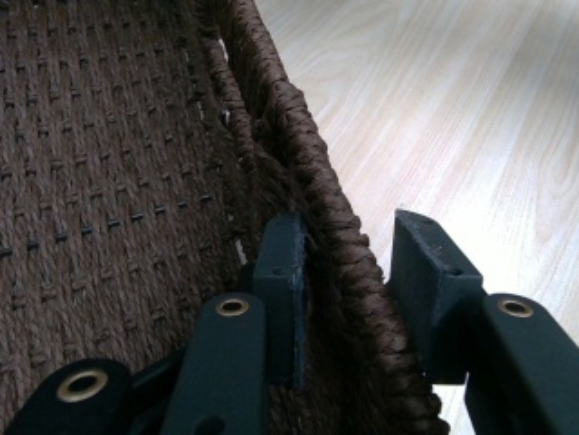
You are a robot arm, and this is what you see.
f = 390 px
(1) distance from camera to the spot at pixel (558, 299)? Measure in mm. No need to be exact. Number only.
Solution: 211
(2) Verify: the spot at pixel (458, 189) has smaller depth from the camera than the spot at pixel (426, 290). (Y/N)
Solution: N
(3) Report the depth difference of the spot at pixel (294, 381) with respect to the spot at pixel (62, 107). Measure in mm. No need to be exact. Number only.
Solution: -155
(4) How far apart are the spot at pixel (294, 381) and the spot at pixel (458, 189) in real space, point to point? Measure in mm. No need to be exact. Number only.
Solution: 200
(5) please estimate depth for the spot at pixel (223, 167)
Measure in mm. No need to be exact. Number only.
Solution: 223
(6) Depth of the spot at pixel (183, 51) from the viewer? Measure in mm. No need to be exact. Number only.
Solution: 263
